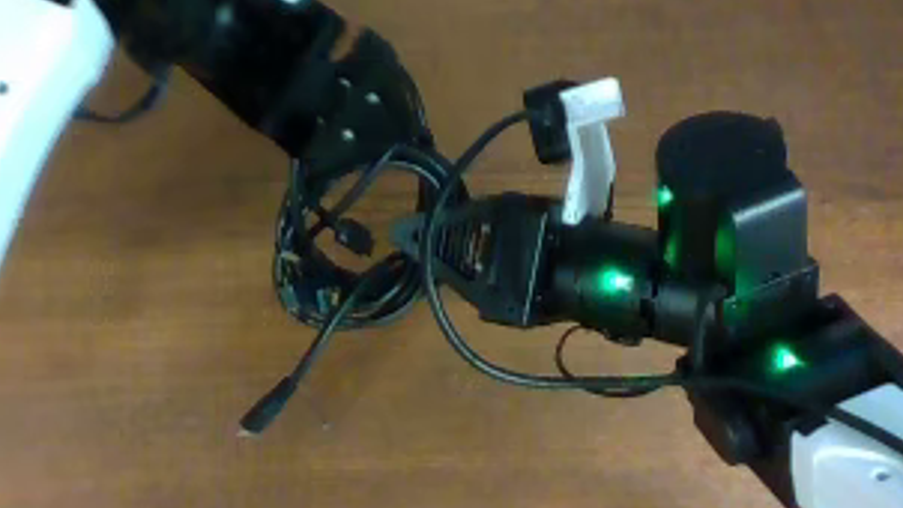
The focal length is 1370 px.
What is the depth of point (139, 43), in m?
0.592
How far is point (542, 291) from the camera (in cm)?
69.8
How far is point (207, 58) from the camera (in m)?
0.605
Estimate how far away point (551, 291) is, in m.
0.702
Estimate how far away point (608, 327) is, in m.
0.700
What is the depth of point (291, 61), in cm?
60.7
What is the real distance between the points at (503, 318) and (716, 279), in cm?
10.8
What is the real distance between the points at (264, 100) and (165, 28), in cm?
5.7
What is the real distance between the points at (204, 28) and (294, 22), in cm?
4.5
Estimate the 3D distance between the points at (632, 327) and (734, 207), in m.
0.115
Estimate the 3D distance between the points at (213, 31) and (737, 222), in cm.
24.2
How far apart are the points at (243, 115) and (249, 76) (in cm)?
1.8
